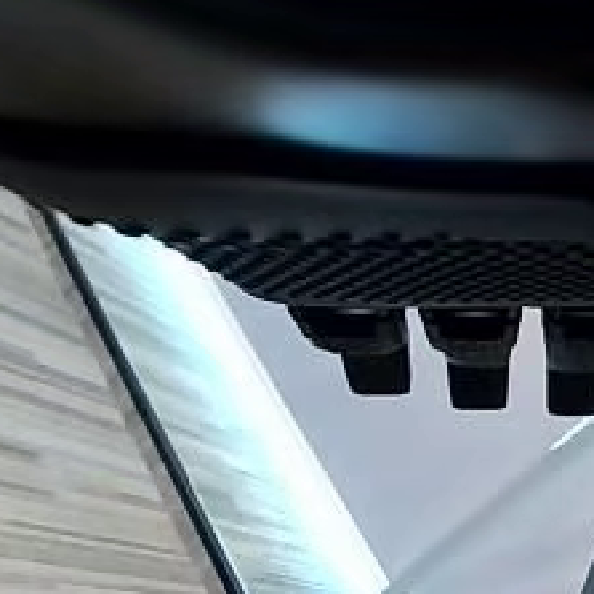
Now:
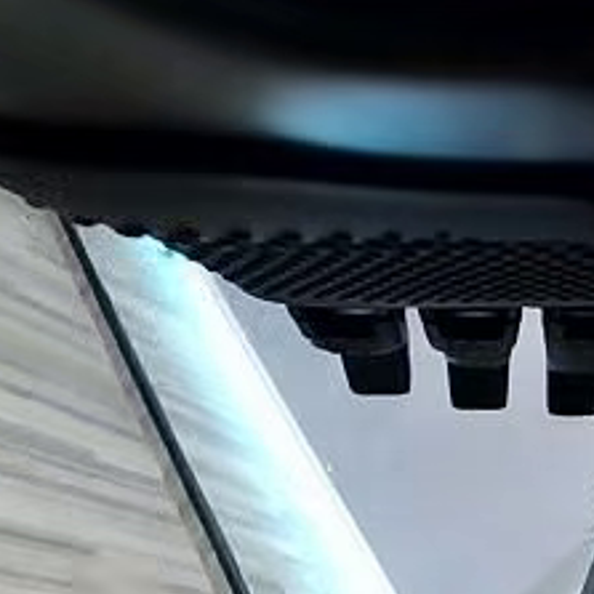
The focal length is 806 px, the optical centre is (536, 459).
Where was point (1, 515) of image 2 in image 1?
out of view
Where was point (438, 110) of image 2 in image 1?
on the gripper
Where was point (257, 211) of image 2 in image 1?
on the gripper
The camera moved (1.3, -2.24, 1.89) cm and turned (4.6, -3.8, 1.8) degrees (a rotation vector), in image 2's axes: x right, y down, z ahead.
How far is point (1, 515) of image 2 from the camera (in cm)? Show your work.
Same point in image 1: out of view, so can't triangulate
Depth ≈ 103.4 cm
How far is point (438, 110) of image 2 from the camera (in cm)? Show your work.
Same point in image 1: it moves with the camera, so can't triangulate
Depth ≈ 5.1 cm
